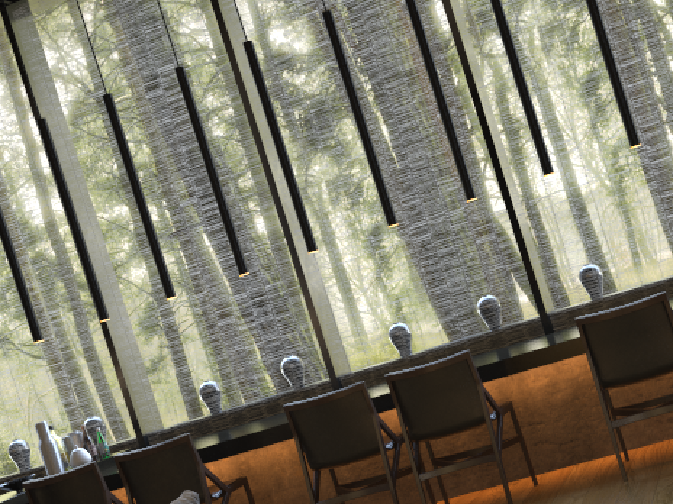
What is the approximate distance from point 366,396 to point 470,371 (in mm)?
556

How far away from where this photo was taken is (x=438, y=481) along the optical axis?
6889 mm

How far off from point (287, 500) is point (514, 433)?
1.42 m

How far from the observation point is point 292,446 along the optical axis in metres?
7.49

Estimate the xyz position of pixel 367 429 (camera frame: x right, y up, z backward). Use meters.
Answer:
(0.16, -0.91, -6.58)

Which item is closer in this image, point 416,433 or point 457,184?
point 416,433

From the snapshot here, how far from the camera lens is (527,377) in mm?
7051

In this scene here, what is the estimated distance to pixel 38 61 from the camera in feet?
30.5

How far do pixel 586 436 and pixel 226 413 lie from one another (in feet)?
9.65

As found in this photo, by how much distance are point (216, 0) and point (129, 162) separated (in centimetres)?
162

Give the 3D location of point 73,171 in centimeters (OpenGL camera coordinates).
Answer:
(-187, 57, -941)

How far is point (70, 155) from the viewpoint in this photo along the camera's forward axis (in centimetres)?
944

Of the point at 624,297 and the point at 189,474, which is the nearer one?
the point at 189,474

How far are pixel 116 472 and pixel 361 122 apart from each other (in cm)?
246

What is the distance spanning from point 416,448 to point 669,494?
1.55 m

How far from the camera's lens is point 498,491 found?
6930mm

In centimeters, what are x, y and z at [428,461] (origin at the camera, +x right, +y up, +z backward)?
(52, -119, -724)

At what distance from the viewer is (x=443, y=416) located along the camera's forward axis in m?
6.45

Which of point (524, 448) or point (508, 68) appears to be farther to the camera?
point (508, 68)

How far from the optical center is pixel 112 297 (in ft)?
30.2

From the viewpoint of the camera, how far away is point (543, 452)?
7.04 m
